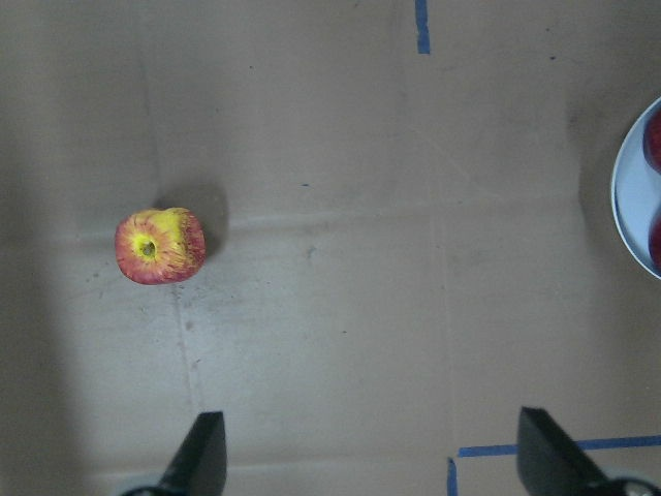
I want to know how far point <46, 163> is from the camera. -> around 0.443 m
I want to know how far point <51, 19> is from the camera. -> around 0.422 m
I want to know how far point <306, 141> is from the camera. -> around 0.427 m
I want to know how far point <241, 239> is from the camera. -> around 0.444 m
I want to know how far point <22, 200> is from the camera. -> around 0.449 m
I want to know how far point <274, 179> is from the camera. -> around 0.434 m
